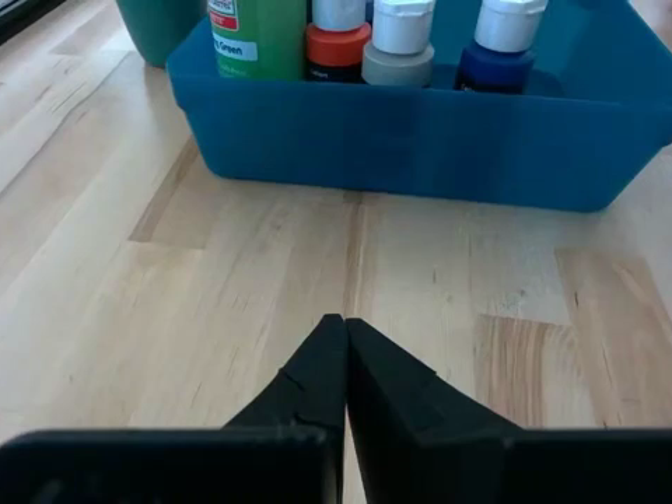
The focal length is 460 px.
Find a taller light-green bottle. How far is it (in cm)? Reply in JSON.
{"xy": [259, 27], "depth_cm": 21.0}
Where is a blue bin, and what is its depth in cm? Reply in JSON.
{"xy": [548, 149], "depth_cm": 21.6}
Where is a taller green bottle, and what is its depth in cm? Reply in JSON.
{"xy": [150, 28], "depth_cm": 35.7}
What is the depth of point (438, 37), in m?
0.35
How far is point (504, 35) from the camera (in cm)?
20.0
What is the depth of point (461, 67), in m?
0.22
